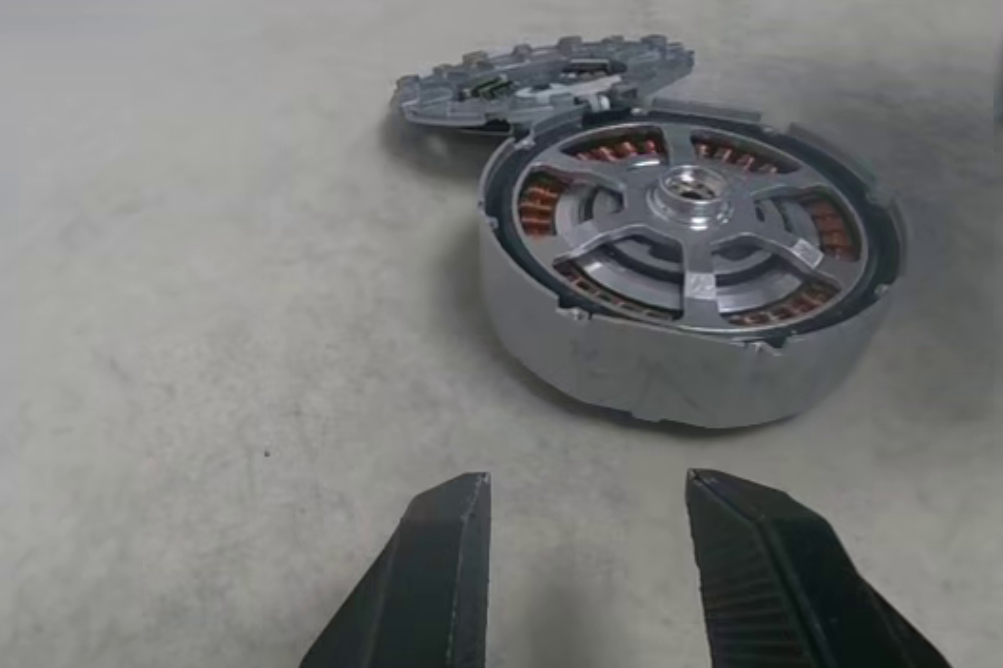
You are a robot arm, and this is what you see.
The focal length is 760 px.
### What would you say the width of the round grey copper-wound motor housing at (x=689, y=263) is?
About 8.2 centimetres, judging by the image.

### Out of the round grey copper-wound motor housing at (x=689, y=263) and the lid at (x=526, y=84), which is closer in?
The round grey copper-wound motor housing.

